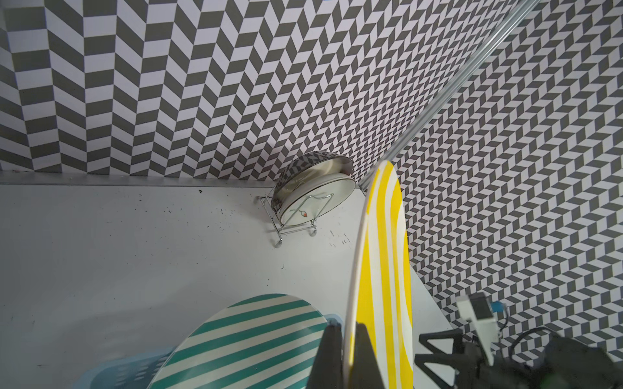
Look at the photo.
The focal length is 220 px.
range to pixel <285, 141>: 53.6 centimetres.
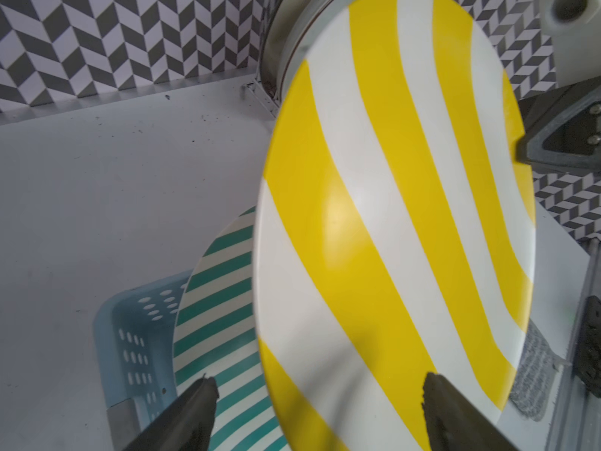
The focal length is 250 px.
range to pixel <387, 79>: 11.2 centimetres.
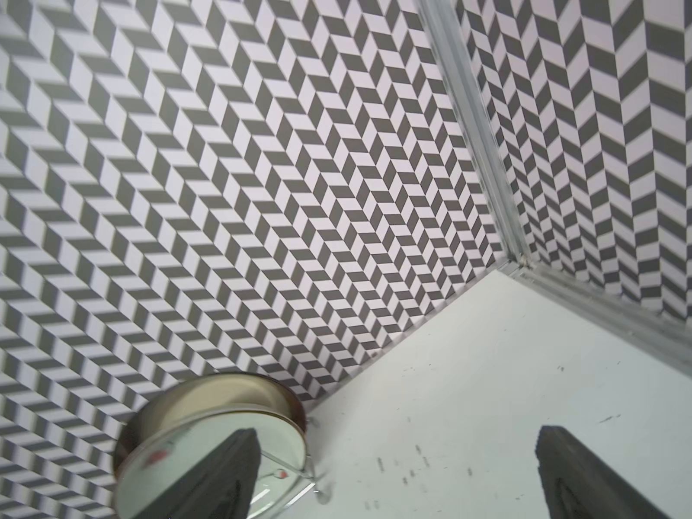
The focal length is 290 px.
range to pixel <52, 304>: 39.1 centimetres.
